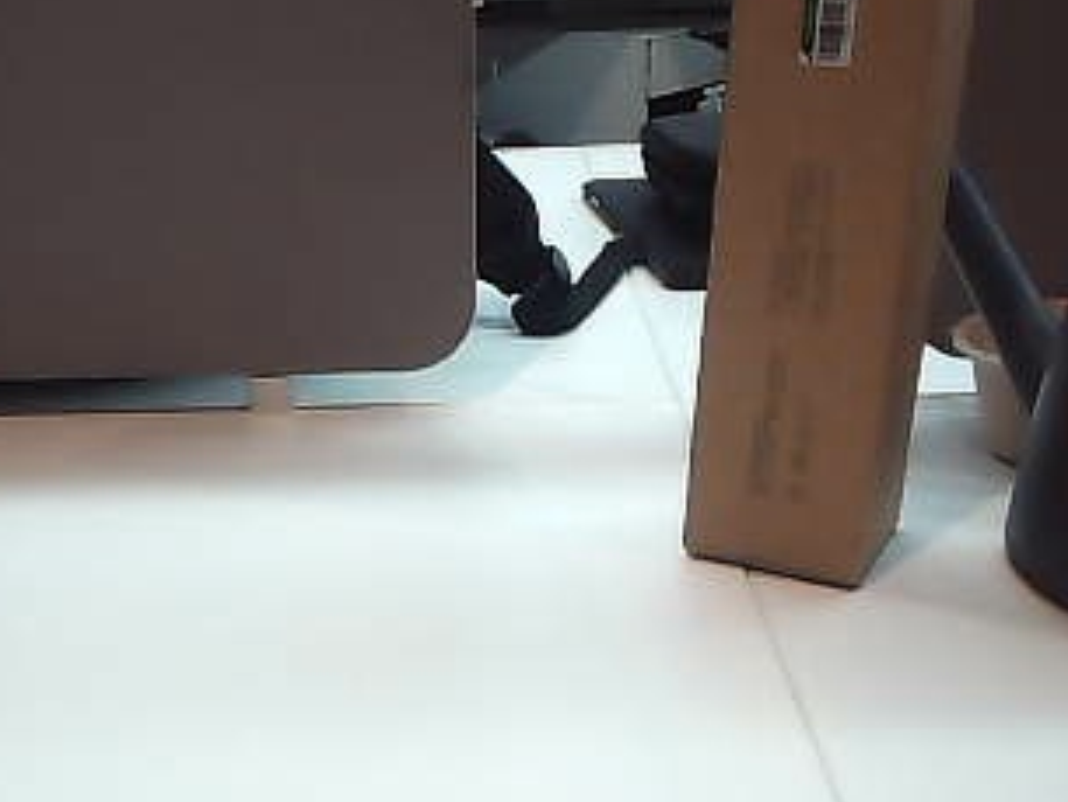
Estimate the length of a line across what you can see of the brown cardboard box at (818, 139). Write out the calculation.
Real size ≈ 7.5 cm
Edges: (724, 129), (951, 155)
Size in the image = √((951 − 724)² + (155 − 129)²) = 228 px
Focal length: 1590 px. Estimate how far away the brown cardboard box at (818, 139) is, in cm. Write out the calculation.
Depth = focal length × real size ÷ size in the image = 1590 × 7.5 ÷ 228 = 52.3 cm
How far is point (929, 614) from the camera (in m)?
0.570
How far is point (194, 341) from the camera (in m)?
0.779
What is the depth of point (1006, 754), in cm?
48.1
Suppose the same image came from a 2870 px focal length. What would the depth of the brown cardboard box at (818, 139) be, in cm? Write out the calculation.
Depth = focal length × real size ÷ size in the image = 2870 × 7.5 ÷ 228 = 94.4 cm
